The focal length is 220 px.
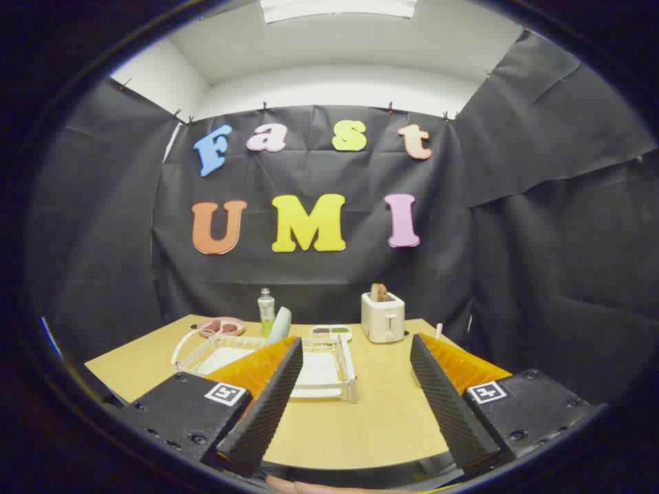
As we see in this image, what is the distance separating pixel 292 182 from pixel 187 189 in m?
0.640

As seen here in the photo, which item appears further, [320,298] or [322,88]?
[322,88]

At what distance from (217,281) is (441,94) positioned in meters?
2.102

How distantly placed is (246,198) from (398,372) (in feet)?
3.564

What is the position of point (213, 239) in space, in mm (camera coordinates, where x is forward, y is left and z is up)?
(1038, 610, 45)

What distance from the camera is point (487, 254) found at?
90.7 cm

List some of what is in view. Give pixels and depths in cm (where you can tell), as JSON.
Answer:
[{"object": "pink round plate", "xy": [222, 326], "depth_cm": 82.9}, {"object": "cream two-slot toaster", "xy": [383, 317], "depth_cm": 70.3}, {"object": "clear plastic dish rack", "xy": [332, 384]}, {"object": "pale wooden bench", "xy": [386, 405], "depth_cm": 33.8}, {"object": "bright light panel", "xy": [338, 8]}, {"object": "small clear bottle", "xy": [266, 309]}]

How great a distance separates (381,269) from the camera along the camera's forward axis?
1073 millimetres

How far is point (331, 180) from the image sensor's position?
1112 millimetres

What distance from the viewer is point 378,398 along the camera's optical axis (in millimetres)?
368

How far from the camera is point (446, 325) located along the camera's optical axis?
1.039 metres

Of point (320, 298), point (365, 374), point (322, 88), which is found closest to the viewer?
point (365, 374)

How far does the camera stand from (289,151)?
3.629 feet

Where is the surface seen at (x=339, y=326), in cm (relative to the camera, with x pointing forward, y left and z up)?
(90.3, -3.5, -39.3)

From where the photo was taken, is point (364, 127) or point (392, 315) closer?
point (392, 315)

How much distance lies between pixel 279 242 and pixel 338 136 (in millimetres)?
771

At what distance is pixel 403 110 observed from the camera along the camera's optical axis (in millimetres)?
1148

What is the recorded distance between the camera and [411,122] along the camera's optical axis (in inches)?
45.41
